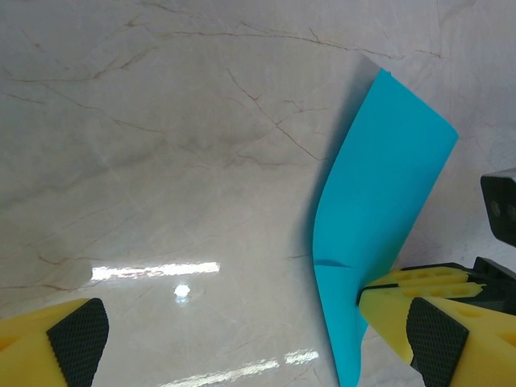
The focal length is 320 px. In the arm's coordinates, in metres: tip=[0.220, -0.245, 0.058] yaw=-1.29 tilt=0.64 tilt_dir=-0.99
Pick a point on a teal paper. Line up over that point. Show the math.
Teal paper: pixel (398, 144)
Spot straight below the gripper: (193, 259)
Gap right in the picture ≈ 0.125 m
Gap up in the picture ≈ 0.037 m
Picture right, in the arm's axes = (cos(yaw), sin(yaw)) = (cos(-1.29), sin(-1.29)) = (0.277, -0.961)
Picture up, in the arm's axes = (-sin(yaw), cos(yaw)) = (0.961, 0.277)
Move = gap right × picture right + gap up × picture up = 0.125 × (0.277, -0.961) + 0.037 × (0.961, 0.277) = (0.070, -0.110) m
New position = tip + move = (0.220, -0.245) + (0.070, -0.110) = (0.290, -0.355) m
Length of the move = √(0.070² + (-0.110)²) = 0.130 m
Already lined up (within 0.02 m)? 0.130 ≥ 0.02, so no
